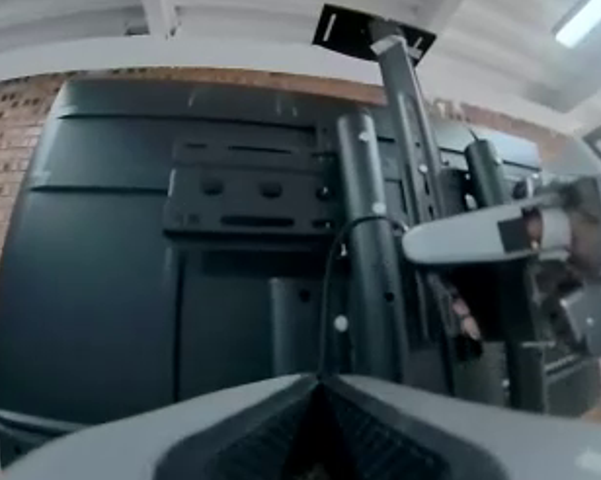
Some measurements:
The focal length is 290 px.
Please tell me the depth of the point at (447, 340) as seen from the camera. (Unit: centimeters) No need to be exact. Approximately 35 centimeters
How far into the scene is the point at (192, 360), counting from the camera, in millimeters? Approximately 324 millimeters
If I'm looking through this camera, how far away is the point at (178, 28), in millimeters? Approximately 1348 millimeters
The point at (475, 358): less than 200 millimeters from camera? No
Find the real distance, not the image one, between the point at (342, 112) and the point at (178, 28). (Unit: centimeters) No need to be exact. Approximately 146 centimeters
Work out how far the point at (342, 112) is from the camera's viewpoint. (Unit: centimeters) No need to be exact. Approximately 52 centimeters
